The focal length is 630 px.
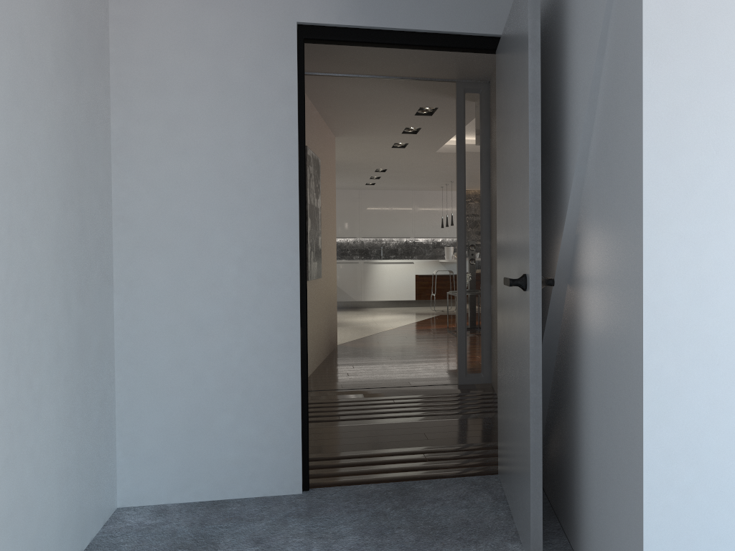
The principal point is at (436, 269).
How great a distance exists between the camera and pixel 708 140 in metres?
1.50

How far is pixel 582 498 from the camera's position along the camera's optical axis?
6.96 ft

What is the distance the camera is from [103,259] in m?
2.53

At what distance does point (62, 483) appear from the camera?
209 centimetres

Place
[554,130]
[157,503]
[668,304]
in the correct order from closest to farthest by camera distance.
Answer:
[668,304] < [554,130] < [157,503]

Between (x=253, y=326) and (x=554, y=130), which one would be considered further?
(x=253, y=326)

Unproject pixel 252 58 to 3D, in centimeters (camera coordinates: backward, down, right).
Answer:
(-275, -92, -80)

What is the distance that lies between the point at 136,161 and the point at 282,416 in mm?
1260

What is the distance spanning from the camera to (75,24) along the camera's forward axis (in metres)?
2.26

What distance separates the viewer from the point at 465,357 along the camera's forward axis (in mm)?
5221

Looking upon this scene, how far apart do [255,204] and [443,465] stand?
1.58 metres

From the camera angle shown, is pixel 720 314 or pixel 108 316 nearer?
pixel 720 314

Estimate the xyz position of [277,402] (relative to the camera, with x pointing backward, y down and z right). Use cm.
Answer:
(-279, 59, -71)

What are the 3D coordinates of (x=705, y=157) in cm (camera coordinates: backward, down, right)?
(-150, -27, 64)

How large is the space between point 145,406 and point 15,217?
1.16 m

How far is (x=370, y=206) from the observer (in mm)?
13462

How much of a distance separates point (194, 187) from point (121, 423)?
3.44 ft

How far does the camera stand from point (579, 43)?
77.8 inches

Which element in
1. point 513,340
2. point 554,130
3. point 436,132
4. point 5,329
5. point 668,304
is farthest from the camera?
point 436,132

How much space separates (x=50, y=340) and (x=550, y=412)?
188cm

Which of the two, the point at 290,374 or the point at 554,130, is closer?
the point at 554,130

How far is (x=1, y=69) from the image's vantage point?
5.63 feet

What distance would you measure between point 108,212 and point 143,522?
126cm
